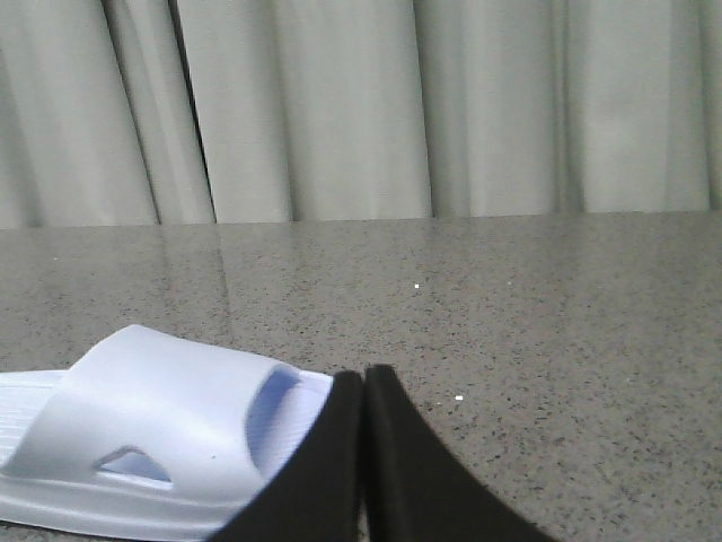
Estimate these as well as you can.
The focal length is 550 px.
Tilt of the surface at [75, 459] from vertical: 9°
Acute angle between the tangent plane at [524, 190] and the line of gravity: 1°
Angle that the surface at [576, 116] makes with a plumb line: 2°
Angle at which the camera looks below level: 21°
